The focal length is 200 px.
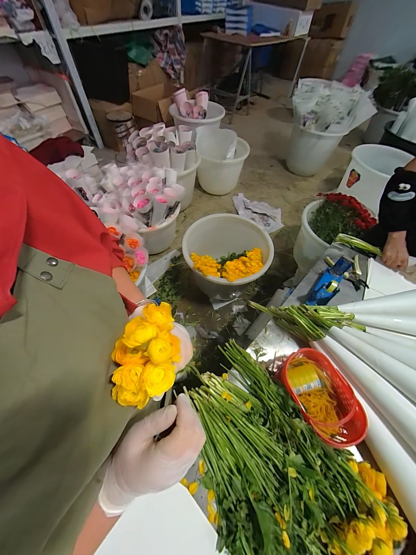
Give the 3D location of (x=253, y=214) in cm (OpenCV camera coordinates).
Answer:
(49.9, -68.9, 214.9)

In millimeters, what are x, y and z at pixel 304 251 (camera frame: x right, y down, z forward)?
(756, -201, 1544)

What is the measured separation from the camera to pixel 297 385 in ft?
1.646

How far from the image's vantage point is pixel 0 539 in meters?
0.111

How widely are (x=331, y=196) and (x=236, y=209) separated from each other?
92.6 centimetres

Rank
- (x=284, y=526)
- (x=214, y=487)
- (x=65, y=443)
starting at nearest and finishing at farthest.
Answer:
(x=65, y=443)
(x=284, y=526)
(x=214, y=487)

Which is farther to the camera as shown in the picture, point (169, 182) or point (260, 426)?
point (169, 182)

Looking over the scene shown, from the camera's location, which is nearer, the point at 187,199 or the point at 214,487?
the point at 214,487

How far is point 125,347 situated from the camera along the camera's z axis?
0.654 feet

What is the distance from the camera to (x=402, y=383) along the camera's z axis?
449 millimetres

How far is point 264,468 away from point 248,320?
1064 mm

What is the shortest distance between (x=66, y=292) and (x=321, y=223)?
73.43 inches

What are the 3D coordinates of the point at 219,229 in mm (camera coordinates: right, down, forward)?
(88, -358, 1461)

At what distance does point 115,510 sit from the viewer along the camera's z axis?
0.720 feet

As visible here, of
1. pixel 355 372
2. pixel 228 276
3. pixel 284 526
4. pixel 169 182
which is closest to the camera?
pixel 284 526

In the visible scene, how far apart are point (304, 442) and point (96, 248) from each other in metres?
0.555

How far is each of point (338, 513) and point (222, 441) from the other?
0.240 m

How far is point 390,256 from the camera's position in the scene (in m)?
0.763

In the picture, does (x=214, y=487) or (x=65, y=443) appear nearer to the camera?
(x=65, y=443)

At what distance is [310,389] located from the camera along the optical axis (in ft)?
1.633

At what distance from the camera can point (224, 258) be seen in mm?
1550

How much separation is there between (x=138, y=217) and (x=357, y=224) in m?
1.524

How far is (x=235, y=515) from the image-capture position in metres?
0.393
